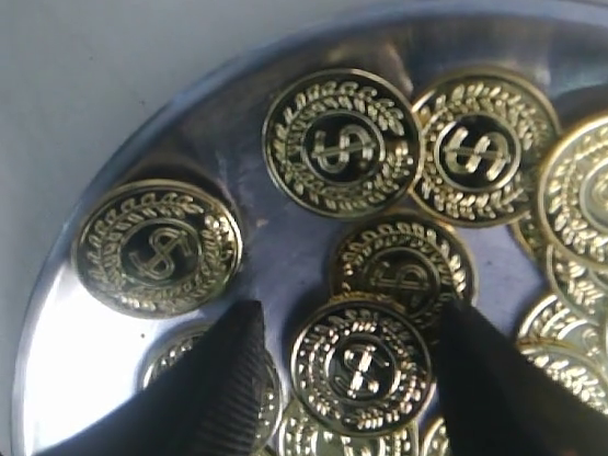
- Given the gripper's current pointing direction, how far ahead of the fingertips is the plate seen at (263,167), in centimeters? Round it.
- Approximately 1 cm.
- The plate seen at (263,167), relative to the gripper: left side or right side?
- Left, judging by the image.
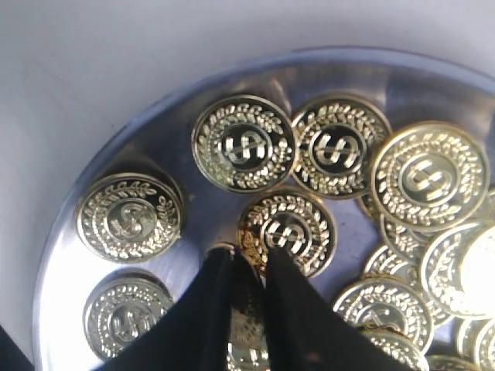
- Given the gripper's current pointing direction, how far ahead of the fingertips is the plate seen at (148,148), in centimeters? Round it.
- Approximately 1 cm.
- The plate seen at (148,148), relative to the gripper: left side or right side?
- Left, judging by the image.
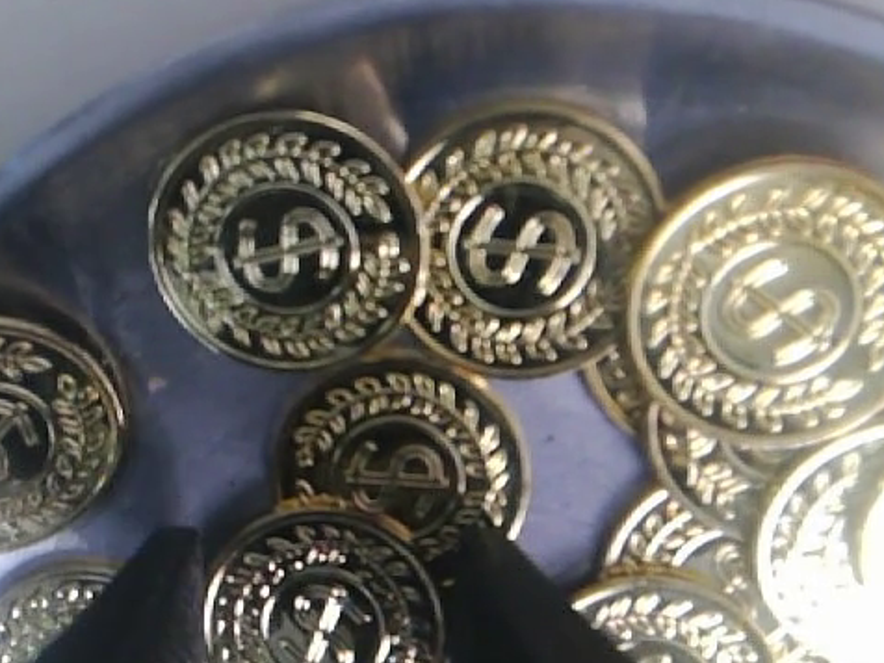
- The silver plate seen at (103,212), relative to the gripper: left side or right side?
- Left, judging by the image.
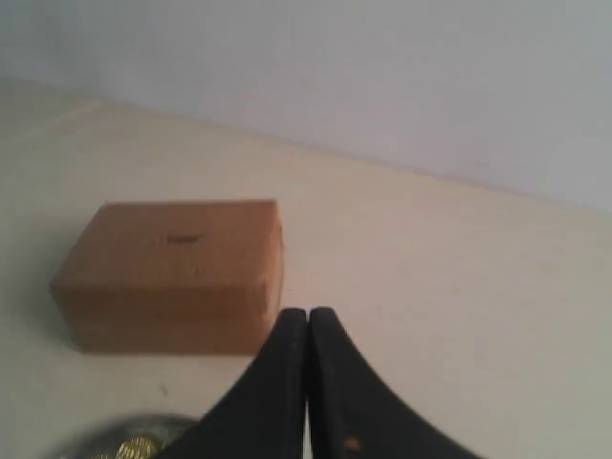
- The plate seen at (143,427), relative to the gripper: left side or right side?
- Left, judging by the image.
